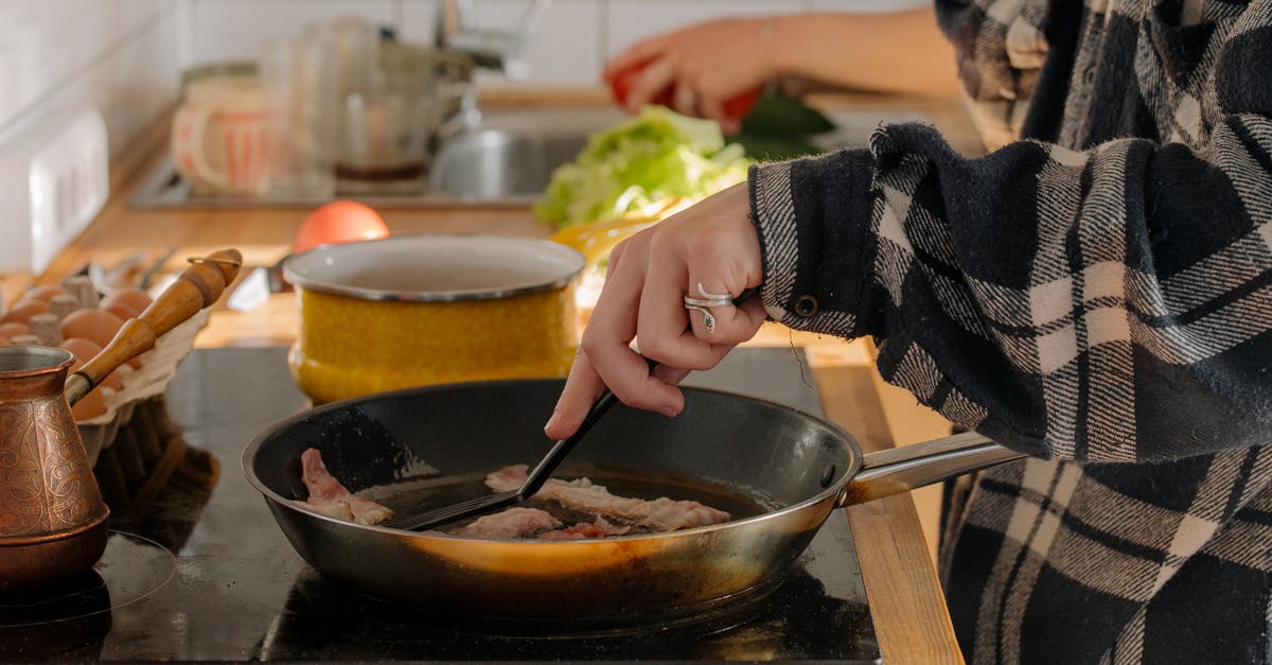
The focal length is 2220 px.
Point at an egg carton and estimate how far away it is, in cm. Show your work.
Position in the image: (140, 385)
Edge pixels: (84, 449), (206, 310)
Apparent span = √((206 - 84)² + (449 - 310)²) = 185 px
Physical span ≈ 10.4 cm
Depth = focal length × physical span / apparent span = 2220 × 10.4 / 185 = 124.8 cm
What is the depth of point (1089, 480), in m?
1.280
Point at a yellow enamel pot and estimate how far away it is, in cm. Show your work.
Position in the image: (430, 311)
Edge pixels: (300, 324), (572, 298)
Apparent span = √((572 - 300)² + (324 - 298)²) = 273 px
Physical span ≈ 15.9 cm
Depth = focal length × physical span / apparent span = 2220 × 15.9 / 273 = 129.3 cm
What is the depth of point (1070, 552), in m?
1.292
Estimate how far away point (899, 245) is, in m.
1.047
